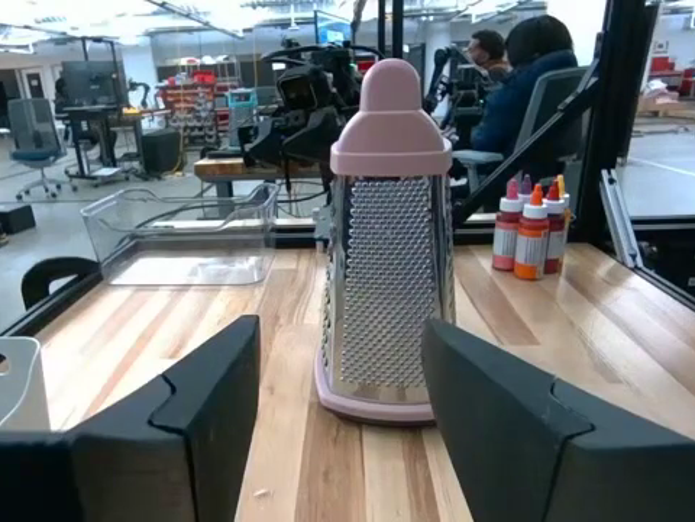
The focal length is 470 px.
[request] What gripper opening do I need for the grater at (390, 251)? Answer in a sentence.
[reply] The real-world width of the grater at (390, 251) is close to 8.4 centimeters.
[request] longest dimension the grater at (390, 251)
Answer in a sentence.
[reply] The estimate for the length of the grater at (390, 251) is 25.2 centimeters.
